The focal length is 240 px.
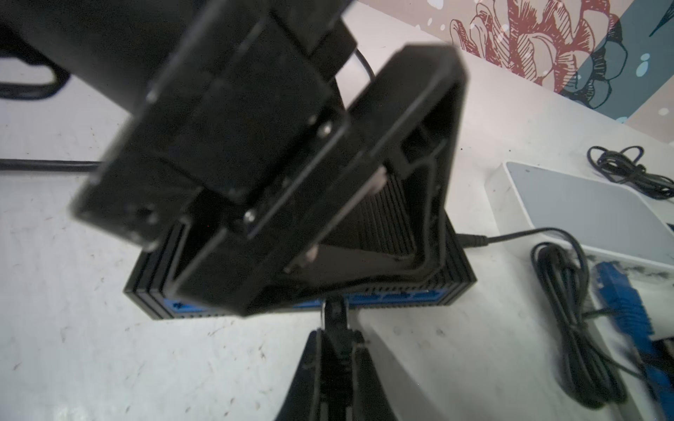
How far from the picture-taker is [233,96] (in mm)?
37

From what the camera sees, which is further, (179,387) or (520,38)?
(520,38)

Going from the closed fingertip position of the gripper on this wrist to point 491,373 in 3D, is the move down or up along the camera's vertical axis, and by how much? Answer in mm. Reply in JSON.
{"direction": "down", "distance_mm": 21}

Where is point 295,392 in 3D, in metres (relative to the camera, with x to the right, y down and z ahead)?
(-0.011, 0.047, 0.064)

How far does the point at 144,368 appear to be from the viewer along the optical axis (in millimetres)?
92

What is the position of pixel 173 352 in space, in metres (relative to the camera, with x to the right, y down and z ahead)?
(-0.066, 0.056, 0.096)

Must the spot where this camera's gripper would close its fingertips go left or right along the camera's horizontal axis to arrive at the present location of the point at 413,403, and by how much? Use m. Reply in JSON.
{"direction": "right", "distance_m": 0.033}

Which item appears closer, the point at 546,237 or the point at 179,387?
the point at 179,387

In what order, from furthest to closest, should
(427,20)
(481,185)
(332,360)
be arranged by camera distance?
(427,20), (481,185), (332,360)

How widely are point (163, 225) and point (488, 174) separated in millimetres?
226

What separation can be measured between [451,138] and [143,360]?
0.429ft

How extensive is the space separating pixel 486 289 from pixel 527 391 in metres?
0.043

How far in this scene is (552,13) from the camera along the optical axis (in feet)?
1.150

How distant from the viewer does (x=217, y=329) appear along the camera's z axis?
4.06 inches

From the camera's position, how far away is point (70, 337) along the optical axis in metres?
0.095

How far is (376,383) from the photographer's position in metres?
0.067

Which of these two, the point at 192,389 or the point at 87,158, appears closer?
the point at 192,389

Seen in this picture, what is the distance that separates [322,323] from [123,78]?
9.5cm

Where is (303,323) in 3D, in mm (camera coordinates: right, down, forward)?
(-15, 50, 109)

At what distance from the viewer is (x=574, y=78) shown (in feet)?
1.170

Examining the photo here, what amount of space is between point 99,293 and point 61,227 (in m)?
0.047

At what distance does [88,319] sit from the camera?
9.9 centimetres

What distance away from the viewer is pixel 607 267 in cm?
13.6

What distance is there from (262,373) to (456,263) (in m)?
0.094

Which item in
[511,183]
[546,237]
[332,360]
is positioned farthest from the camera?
[511,183]

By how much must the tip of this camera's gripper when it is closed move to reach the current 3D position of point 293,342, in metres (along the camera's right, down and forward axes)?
(-0.017, 0.005, 0.010)

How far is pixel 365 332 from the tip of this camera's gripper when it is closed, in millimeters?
23
